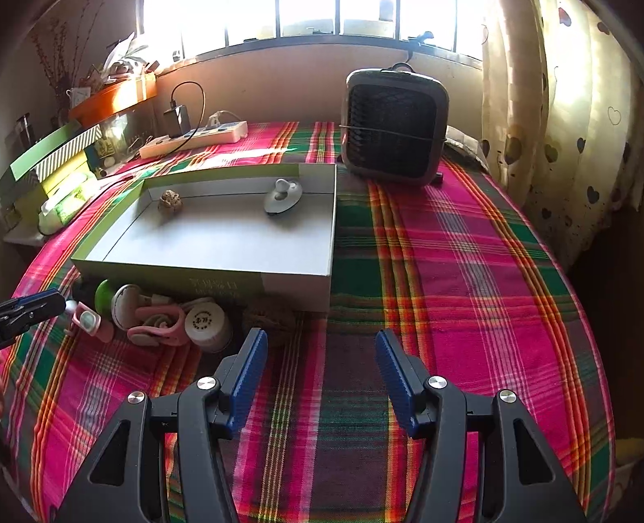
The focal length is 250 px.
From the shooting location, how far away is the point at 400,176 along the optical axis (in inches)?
10.20

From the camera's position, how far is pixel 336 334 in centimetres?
14.6

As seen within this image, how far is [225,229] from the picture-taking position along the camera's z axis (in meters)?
0.217

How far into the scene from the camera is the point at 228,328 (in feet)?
0.446

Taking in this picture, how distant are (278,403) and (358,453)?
1.96 inches

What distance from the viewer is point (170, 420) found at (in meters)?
0.058

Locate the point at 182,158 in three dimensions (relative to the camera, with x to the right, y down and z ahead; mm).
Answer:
(-256, -194, 384)

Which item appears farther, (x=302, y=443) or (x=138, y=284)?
(x=138, y=284)

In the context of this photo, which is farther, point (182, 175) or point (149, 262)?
point (182, 175)

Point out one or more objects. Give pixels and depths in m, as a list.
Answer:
- tray (223, 279): 0.137 m
- counter (464, 283): 0.172 m
- white knob (282, 197): 0.220 m

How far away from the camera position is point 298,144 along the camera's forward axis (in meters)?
0.386

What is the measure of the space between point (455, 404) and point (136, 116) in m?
0.796

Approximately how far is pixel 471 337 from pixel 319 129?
455mm

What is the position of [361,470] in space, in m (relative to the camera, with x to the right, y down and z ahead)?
(0.020, 0.101, 0.089)

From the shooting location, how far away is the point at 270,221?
0.224 meters

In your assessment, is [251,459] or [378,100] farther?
[378,100]

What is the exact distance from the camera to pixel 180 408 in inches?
2.30

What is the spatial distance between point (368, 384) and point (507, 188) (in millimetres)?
414
